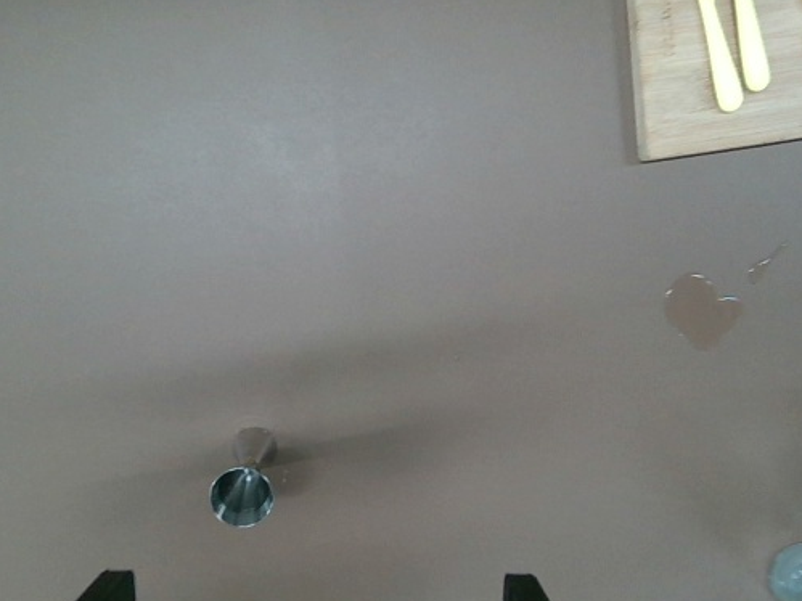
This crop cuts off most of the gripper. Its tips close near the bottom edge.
Q: Lateral shift needed to align the end effector with the small silvery hourglass jigger? Give it in meters.
A: left: 0.089 m
Q: How far does the hand need to go straight ahead to be even with the small silvery hourglass jigger? Give it in meters.
A: 0.331 m
